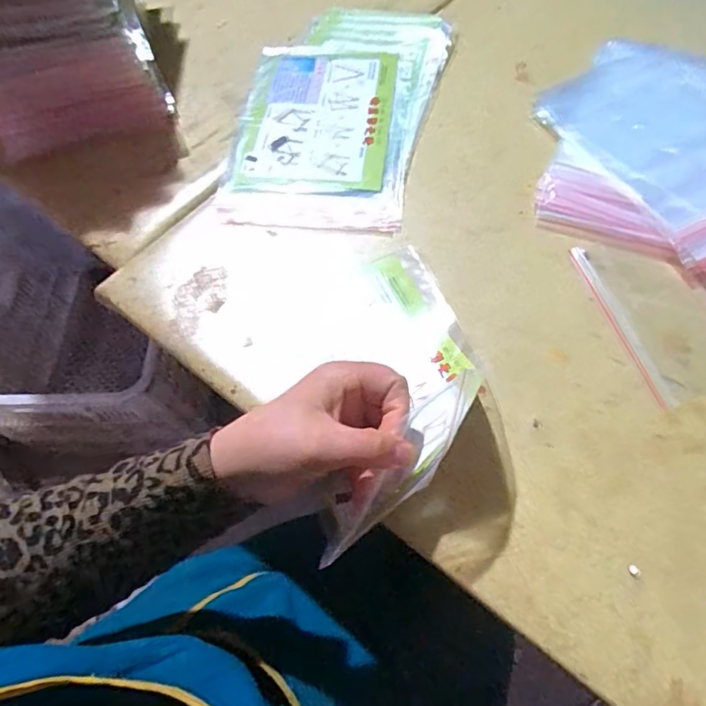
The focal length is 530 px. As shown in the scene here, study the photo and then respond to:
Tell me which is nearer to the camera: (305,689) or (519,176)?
(305,689)

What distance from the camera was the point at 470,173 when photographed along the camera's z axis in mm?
499

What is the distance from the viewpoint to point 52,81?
0.518 metres

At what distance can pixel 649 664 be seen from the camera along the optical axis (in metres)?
0.305

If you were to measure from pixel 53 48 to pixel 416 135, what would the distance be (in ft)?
1.096

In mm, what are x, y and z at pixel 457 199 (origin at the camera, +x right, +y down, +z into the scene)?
(99, -143, 486)

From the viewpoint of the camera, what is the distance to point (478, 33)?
60.6cm

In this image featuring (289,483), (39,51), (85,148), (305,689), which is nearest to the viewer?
(289,483)

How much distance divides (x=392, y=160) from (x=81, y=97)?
304mm

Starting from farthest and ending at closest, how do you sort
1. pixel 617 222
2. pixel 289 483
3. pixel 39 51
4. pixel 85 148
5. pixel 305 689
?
pixel 85 148 → pixel 39 51 → pixel 617 222 → pixel 305 689 → pixel 289 483

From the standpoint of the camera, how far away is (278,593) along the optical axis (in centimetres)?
50.8

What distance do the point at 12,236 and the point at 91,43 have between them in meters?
0.752

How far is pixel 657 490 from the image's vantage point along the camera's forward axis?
349 mm

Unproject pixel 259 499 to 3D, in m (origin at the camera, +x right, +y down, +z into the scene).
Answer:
(-0.058, 0.094, 0.343)

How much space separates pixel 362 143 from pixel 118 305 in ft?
0.891

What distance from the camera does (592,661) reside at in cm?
30.9

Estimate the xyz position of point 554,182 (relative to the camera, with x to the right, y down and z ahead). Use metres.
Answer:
(0.188, -0.158, 0.477)

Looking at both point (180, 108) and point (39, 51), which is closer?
point (39, 51)

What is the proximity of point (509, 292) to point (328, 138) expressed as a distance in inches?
9.54

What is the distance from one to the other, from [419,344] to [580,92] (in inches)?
13.44

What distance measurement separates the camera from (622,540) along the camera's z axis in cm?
33.7

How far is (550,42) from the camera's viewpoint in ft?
1.884

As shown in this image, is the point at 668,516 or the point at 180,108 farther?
the point at 180,108
